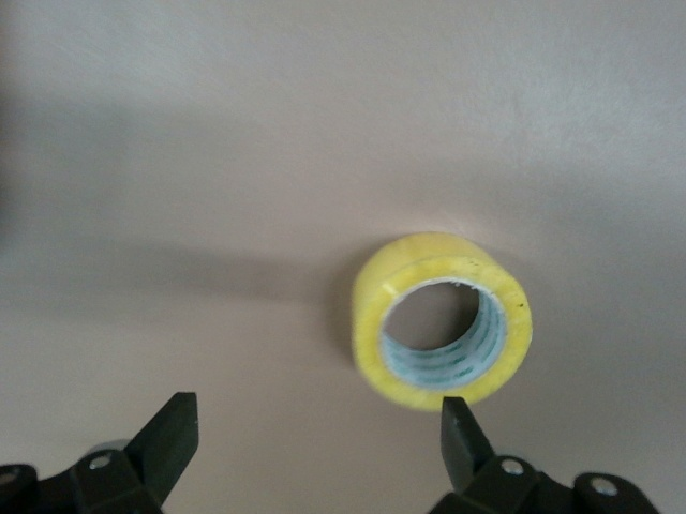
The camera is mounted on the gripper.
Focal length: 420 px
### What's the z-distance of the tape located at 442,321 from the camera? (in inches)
11.9 inches.

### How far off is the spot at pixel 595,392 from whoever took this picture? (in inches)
12.7 inches.

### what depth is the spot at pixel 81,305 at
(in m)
0.293 meters.

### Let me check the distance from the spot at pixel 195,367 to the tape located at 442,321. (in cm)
18.6 centimeters.

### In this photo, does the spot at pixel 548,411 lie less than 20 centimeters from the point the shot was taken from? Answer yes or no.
No.

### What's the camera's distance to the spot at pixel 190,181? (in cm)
26.5 centimeters.

